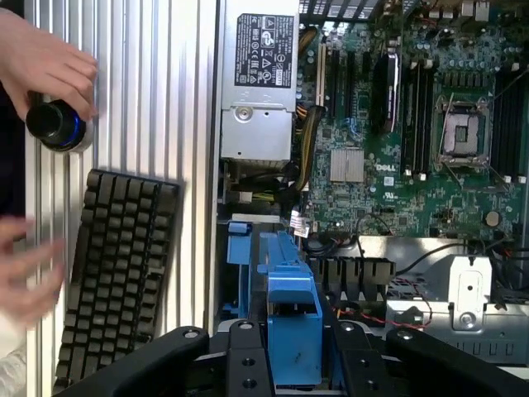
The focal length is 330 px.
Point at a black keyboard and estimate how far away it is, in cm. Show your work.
Location: (127, 218)
Opposite edges: (71, 281), (160, 295)
Size in the image = sqrt((160 - 71)**2 + (295 - 281)**2) = 90 px
Actual size ~ 12.0 cm
Distance from the camera = focal length * actual size / size in the image = 330 * 12.0 / 90 = 44.0 cm
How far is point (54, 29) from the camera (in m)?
0.456
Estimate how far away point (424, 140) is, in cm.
43.3
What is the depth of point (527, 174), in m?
0.436
